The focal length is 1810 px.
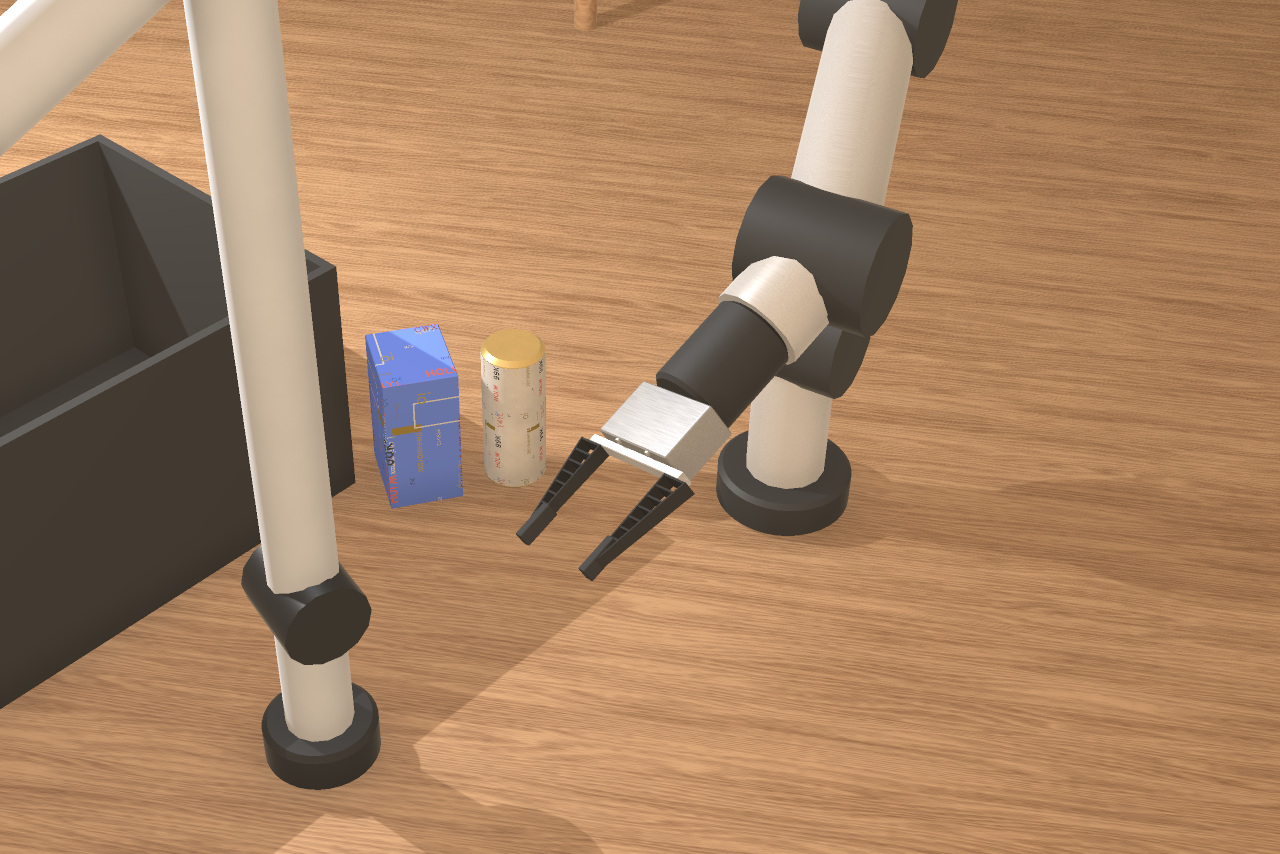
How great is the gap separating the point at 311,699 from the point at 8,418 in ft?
1.701

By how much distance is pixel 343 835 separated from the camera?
4.109ft

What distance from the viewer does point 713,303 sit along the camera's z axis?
5.815ft

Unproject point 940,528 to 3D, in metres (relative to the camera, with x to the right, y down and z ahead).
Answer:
(0.252, 0.085, 1.522)

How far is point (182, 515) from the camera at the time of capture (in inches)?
54.95

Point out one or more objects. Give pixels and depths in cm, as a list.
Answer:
- can (514,407): 148.8 cm

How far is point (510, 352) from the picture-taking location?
1473 millimetres

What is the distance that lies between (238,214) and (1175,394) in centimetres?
99.0

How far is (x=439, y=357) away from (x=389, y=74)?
0.751 meters

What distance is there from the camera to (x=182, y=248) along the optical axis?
1538 mm

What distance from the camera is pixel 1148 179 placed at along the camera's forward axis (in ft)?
6.511

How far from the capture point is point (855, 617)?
1.436 m

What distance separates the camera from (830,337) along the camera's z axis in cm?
138.8

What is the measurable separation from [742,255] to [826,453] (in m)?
0.382

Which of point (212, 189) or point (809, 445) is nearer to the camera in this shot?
point (212, 189)

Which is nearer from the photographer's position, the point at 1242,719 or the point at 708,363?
the point at 708,363

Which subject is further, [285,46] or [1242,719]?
[285,46]

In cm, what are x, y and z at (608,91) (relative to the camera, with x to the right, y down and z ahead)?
(-3.7, -38.9, 210.5)
